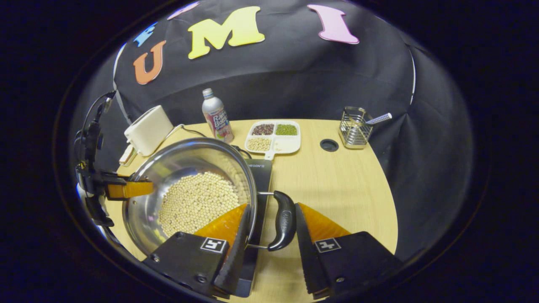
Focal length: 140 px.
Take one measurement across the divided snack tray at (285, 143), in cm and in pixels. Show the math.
Actual span ~ 16.0 cm
Opposite edges: (245, 140), (300, 140)
Span in pixels = 300 - 245 = 55 px
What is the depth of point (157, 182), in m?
0.207
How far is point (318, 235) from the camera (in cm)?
7.8
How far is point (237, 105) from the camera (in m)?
0.571
